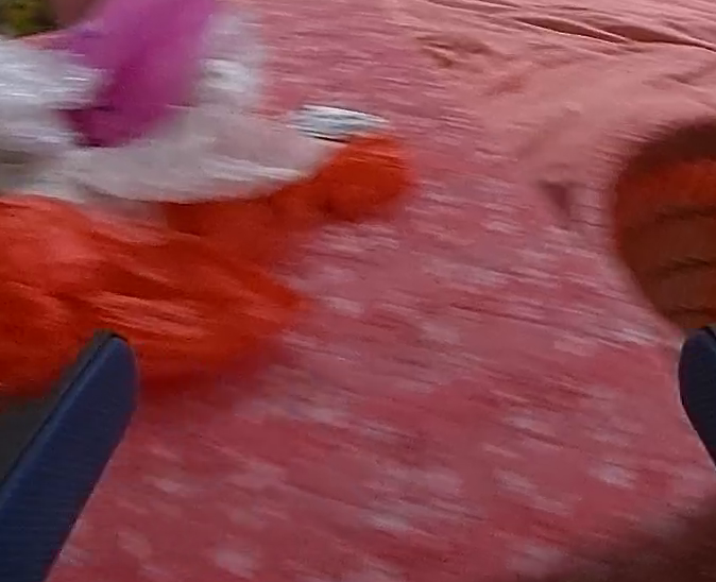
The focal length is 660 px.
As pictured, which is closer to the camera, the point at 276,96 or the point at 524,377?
the point at 524,377

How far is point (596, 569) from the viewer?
0.652 ft

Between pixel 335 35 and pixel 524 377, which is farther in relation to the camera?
pixel 335 35

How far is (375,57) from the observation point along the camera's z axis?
1.549 ft

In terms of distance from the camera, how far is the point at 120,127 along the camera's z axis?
0.361 m

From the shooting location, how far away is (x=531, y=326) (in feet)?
0.873

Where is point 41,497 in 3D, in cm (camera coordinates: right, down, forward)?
(-4.3, 3.0, 7.9)

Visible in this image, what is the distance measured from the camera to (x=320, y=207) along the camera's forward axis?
32.6 centimetres

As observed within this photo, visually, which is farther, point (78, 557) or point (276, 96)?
point (276, 96)

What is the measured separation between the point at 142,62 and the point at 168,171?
0.103 m

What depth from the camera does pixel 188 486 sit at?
0.219 m

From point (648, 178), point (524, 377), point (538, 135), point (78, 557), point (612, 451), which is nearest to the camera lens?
point (78, 557)

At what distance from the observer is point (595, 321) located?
265mm

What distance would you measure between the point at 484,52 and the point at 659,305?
2.366ft

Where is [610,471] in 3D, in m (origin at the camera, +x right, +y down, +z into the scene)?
(0.086, 0.067, 0.213)

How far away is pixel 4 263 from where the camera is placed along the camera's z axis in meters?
0.202

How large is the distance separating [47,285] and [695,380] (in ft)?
0.642

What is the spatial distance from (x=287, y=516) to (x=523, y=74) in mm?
930

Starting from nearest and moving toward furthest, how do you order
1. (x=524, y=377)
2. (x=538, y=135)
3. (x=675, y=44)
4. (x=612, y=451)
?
(x=612, y=451) → (x=524, y=377) → (x=538, y=135) → (x=675, y=44)

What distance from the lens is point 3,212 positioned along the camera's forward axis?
0.215 meters

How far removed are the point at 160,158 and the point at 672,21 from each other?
1206 mm

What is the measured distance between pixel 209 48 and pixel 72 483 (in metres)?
0.319

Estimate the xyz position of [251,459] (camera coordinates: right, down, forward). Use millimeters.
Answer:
(-38, 61, 228)
